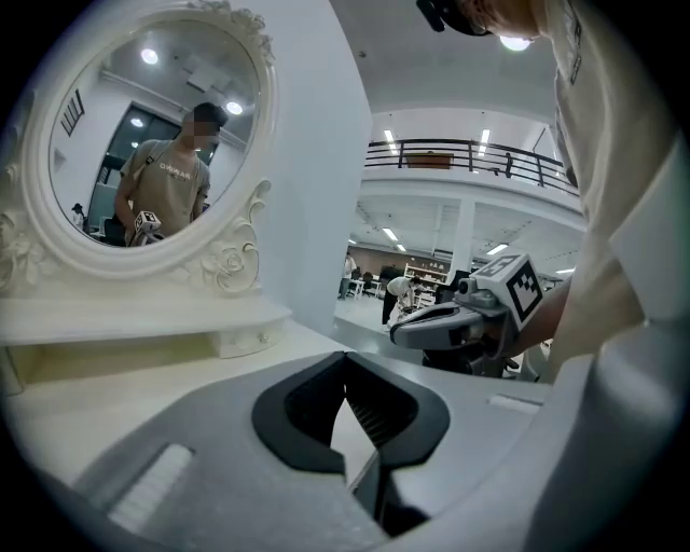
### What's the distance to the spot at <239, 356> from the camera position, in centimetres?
29.7 cm

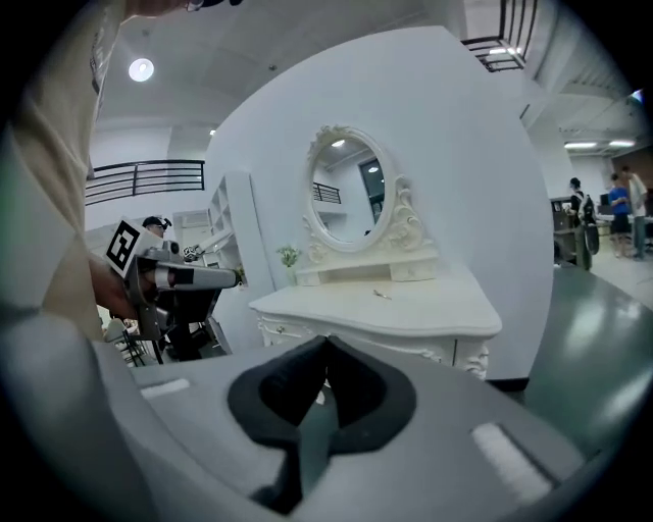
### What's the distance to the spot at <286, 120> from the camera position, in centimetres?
93.5 cm

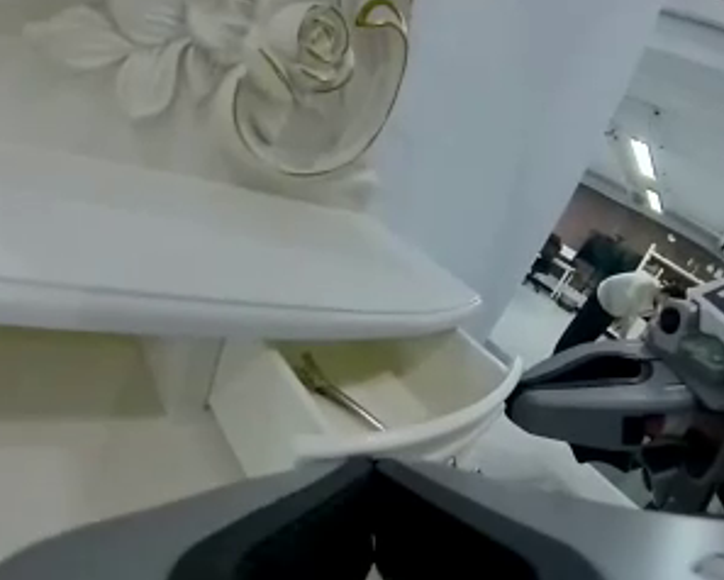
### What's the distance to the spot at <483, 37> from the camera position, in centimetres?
29.2 cm

